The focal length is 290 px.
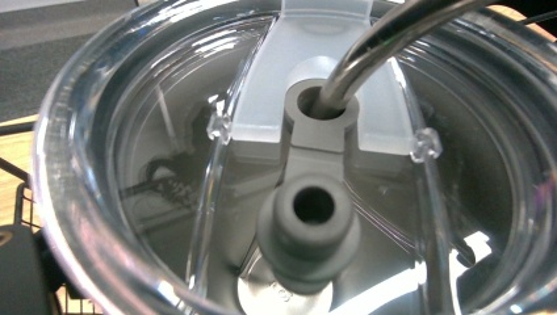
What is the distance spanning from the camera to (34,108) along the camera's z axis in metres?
1.06

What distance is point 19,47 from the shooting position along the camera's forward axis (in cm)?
121.8

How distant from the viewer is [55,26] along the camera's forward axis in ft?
4.25

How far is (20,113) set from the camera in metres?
1.04

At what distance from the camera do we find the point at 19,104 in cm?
106.0

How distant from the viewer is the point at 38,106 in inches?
41.71

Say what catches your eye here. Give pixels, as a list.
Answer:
- metal straw [388, 40]
- clear lid [276, 163]
